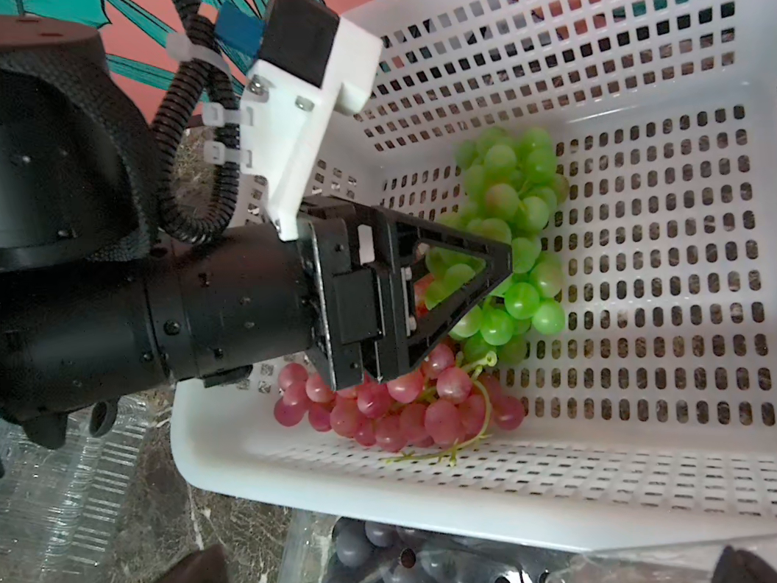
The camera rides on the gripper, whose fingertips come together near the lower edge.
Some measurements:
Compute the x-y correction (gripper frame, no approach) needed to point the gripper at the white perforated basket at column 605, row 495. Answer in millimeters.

right 52 / down 58

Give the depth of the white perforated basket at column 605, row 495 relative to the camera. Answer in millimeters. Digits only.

185

